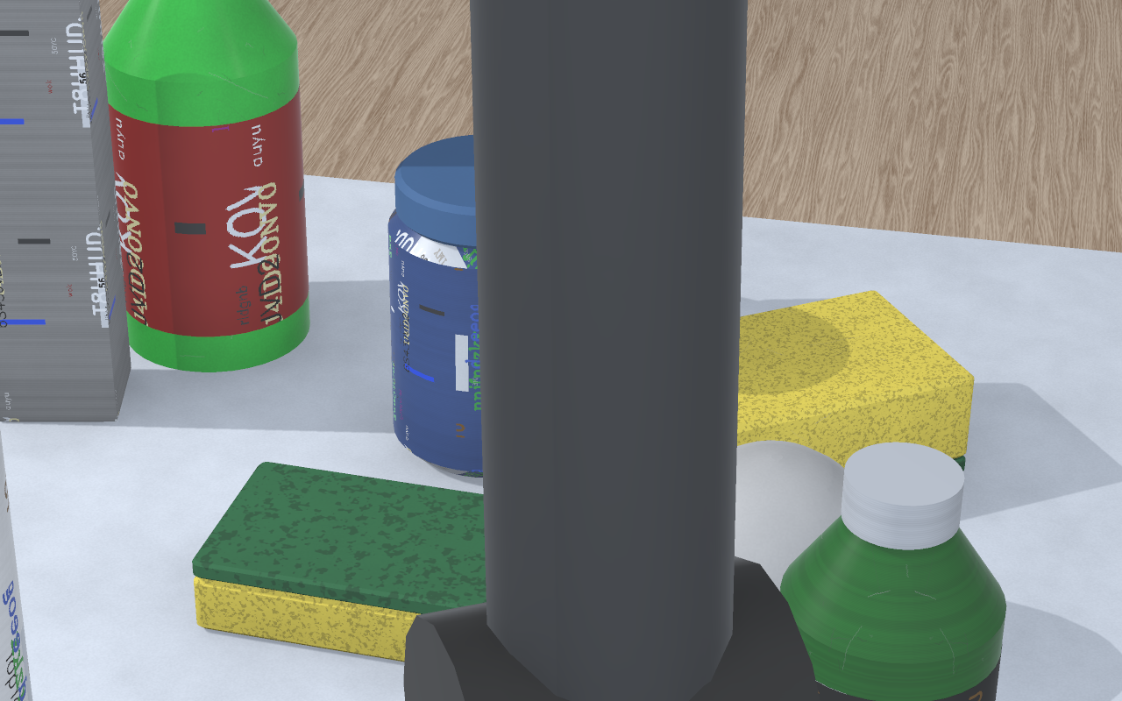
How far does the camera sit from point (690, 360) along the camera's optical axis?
0.410 meters

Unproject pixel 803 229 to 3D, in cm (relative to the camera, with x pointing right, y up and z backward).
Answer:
(10.0, 5.0, -100.8)

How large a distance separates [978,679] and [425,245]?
263 mm

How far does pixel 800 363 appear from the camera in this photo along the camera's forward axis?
2.726ft

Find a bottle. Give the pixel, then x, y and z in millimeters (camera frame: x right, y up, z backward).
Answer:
[898, 587], at (84, -59, -608)

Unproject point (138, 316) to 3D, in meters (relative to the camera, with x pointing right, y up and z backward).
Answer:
(-0.156, 0.012, -0.901)

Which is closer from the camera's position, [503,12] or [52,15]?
[503,12]

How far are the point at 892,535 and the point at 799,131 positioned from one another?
2.020 m

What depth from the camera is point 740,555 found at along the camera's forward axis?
27.98 inches

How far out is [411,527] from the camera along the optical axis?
765 mm

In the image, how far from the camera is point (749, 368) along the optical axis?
827 mm

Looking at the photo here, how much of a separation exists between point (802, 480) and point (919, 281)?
268 millimetres

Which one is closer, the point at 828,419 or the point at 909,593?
the point at 909,593

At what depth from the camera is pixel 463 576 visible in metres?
0.742

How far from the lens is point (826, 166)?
99.30 inches

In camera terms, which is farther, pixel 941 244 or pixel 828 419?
pixel 941 244

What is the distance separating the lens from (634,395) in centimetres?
40.8

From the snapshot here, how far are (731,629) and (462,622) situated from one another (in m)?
0.049
